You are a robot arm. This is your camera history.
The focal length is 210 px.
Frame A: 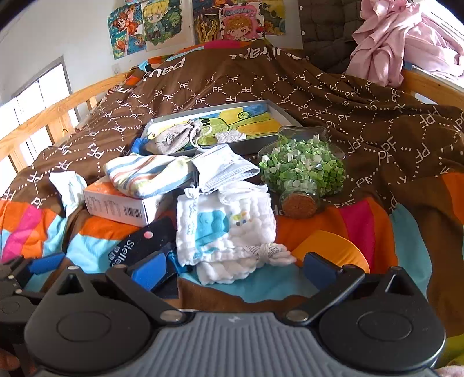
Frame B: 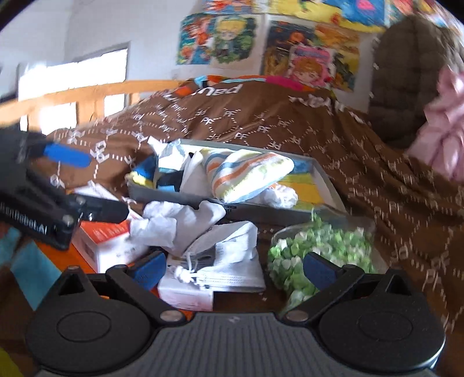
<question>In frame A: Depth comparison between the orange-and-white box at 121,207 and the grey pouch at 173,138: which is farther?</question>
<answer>the grey pouch</answer>
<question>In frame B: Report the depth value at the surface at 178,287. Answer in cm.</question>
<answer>18 cm</answer>
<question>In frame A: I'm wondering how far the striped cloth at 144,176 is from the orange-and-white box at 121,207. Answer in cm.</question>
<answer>6 cm</answer>
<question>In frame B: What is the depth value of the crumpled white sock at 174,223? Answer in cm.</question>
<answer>26 cm</answer>
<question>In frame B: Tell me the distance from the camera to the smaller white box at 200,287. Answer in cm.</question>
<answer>18 cm</answer>
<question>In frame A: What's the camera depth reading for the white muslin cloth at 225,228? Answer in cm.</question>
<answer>25 cm</answer>
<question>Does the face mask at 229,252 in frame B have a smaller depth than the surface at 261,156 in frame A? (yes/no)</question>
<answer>yes</answer>
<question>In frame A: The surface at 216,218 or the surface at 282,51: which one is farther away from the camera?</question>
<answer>the surface at 282,51</answer>
